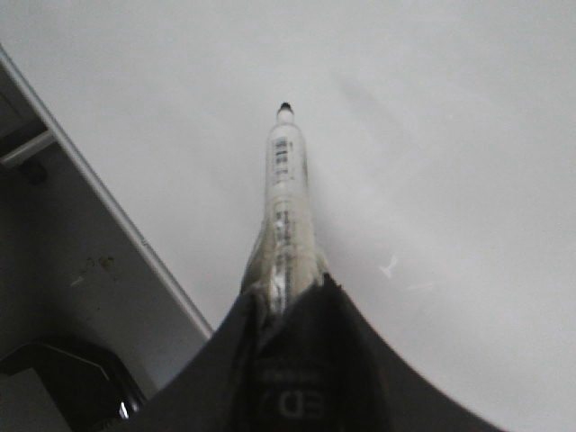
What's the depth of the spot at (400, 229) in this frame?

24.1 centimeters from the camera.

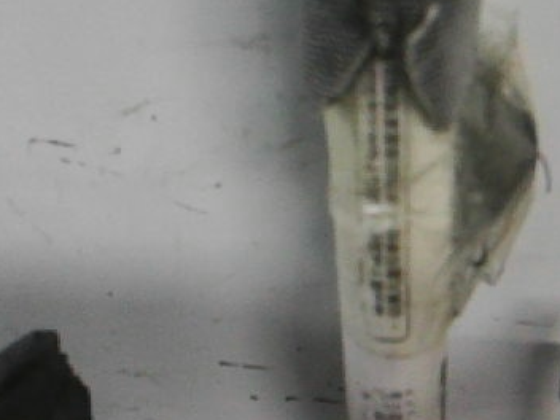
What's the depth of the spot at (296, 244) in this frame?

12.9 centimeters from the camera.

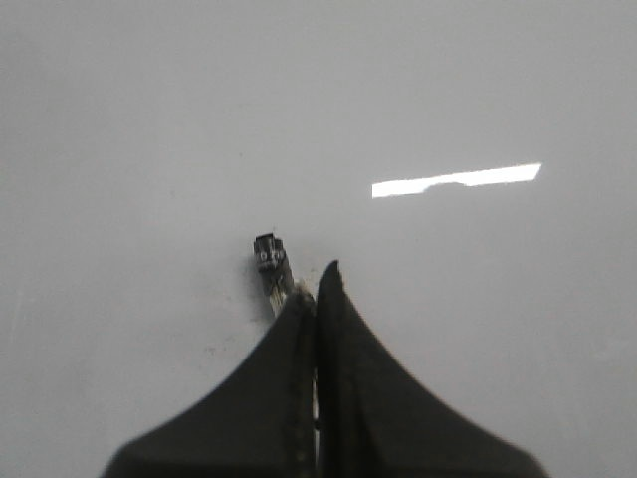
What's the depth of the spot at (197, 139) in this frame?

35.1 centimeters from the camera.

